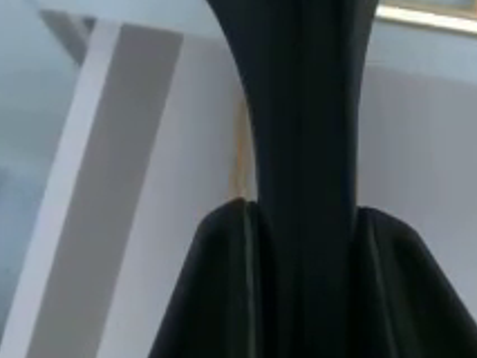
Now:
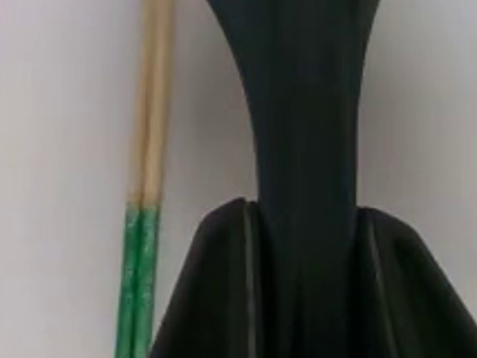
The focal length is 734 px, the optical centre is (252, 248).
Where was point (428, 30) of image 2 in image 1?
[383, 182]
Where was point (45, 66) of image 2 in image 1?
[180, 193]
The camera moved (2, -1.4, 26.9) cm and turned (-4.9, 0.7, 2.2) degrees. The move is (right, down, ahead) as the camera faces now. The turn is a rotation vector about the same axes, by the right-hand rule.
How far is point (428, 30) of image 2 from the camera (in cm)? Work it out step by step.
Same point in image 1: (383, 182)
Lens distortion: small
With the camera's turn undone = (383, 182) rotated by (4.9, -0.7, -2.2) degrees = (371, 113)
Parallax in y = 113 − 30 = 83 px
Pixels from centre = 113 − 248 = -135 px
Depth = (focal length × move down − pixels from centre × move ahead) / parallax = (734 × (-1.4) − (-135) × 26.9) / 83 = (-1027.6 − (-3631.5)) / 83 = 2603.9 / 83 = 31.4 cm
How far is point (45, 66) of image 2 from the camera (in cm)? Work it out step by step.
Same point in image 1: (180, 193)
Lens distortion: small
With the camera's turn undone = (180, 193) rotated by (4.9, -0.7, -2.2) degrees = (167, 132)
Parallax in x = 167 − 45 = 122 px
Pixels from centre = 167 − 252 = -85 px
Depth = (focal length × move right − pixels from centre × move ahead) / parallax = (734 × 2 − (-85) × 26.9) / 122 = (1468 − (-2286.5)) / 122 = 3754.5 / 122 = 30.8 cm
